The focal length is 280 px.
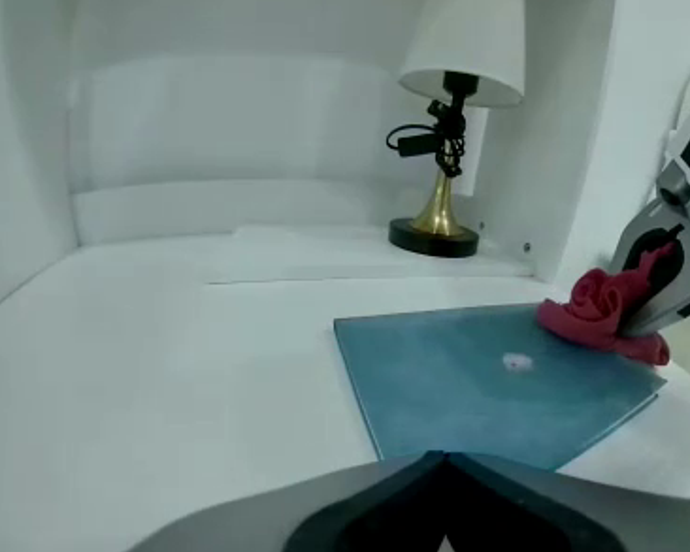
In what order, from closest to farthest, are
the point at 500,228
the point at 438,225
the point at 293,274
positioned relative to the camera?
the point at 293,274
the point at 438,225
the point at 500,228

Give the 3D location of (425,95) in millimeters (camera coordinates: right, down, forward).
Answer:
(98, -261, 369)

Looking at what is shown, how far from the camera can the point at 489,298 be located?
0.273 metres

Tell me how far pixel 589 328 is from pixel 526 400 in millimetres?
90

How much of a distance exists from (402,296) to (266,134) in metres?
0.346

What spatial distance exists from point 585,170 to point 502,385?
1.016 feet

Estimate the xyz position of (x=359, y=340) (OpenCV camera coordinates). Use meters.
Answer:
(0.008, 0.042, 0.185)

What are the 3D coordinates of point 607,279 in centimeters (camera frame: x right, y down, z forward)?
(19.9, -0.4, 15.9)

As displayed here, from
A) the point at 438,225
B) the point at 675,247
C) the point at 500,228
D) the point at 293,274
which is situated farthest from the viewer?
the point at 500,228

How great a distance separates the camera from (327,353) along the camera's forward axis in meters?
0.188

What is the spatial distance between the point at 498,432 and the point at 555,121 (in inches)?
16.04

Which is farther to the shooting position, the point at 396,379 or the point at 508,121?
the point at 508,121

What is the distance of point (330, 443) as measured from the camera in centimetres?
12.2

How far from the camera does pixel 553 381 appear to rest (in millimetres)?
136

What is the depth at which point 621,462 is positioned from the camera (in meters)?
0.080

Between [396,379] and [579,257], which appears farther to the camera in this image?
[579,257]

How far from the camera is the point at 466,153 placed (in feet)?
1.594

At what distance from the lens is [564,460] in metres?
0.087

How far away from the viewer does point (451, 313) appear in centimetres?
21.8

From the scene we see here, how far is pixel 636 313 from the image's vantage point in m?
0.141

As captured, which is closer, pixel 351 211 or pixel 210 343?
pixel 210 343

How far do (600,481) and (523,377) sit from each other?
0.249 ft

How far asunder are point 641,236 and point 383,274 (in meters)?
0.255
